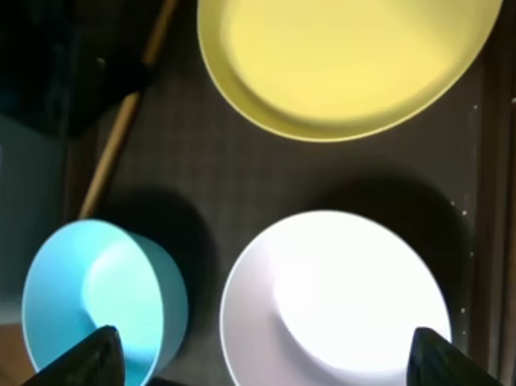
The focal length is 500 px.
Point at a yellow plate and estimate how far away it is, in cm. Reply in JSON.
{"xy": [350, 0], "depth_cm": 30.4}
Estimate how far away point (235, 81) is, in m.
0.33
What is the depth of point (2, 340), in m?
0.41
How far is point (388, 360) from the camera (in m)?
0.28
